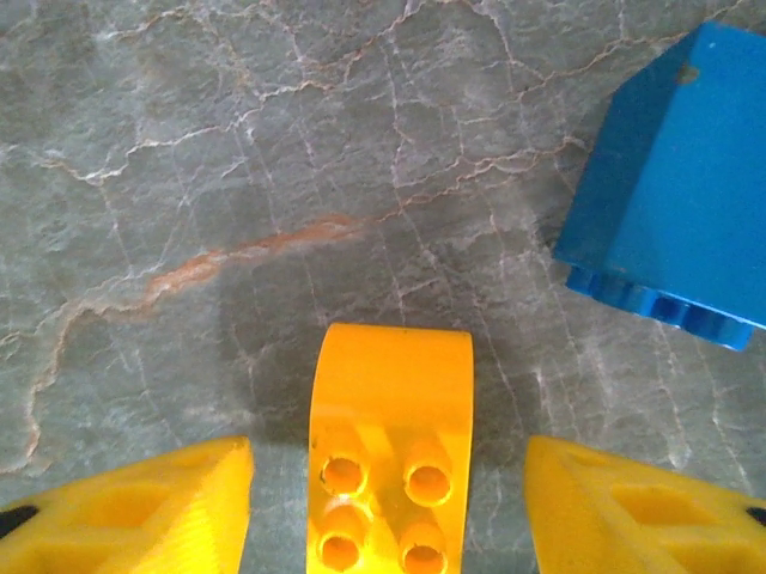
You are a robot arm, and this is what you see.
Question: Which of the orange curved brick seen at (389,455) or the blue brick seen at (676,239) would a right-to-left scan of the image pass over second?
Answer: the orange curved brick

Question: Should the camera pan left to bring the blue brick seen at (676,239) to the centre of the shot?
Answer: no

